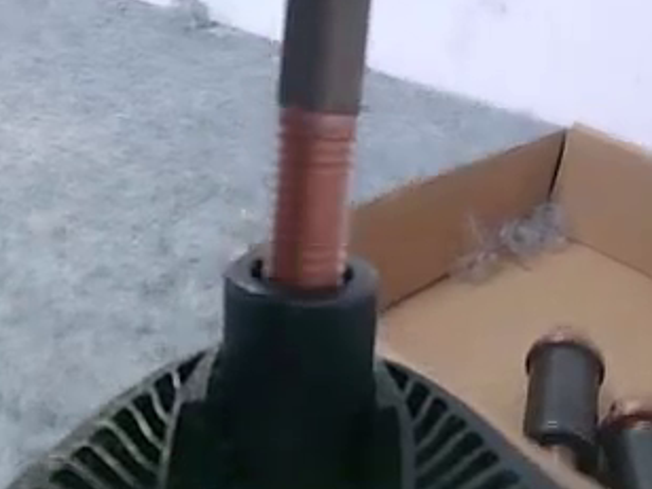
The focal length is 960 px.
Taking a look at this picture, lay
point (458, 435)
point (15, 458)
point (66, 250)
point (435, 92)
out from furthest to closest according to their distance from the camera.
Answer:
point (435, 92) > point (66, 250) > point (15, 458) > point (458, 435)

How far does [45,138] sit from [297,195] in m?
0.322

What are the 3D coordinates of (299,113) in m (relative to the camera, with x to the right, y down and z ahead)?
(-0.003, -0.017, 0.120)

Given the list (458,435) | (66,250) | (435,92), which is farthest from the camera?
(435,92)

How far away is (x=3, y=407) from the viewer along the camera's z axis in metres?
0.257

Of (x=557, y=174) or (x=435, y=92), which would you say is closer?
(x=557, y=174)

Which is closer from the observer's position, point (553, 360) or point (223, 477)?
point (223, 477)

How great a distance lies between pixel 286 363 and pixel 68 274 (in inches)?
8.79

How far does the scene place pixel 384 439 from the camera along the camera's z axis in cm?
11.8

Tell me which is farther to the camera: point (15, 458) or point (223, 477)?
point (15, 458)

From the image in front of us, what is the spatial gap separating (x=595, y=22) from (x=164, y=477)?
41.1cm

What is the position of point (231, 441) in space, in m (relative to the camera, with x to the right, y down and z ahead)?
(-0.012, 0.024, 0.120)

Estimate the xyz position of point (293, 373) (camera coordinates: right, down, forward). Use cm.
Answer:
(-0.4, 1.5, 11.3)

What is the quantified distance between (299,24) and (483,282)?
9.04 inches

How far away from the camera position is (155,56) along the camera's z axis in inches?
20.48

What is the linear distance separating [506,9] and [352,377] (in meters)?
0.402

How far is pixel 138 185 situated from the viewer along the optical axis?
0.384 meters

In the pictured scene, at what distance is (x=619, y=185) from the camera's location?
34.0 centimetres

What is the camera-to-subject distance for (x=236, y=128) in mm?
442

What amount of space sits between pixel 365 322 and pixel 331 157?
21 mm

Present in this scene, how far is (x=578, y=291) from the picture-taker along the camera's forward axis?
0.335 m

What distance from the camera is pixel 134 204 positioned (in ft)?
1.211

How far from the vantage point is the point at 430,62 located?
1.710 feet
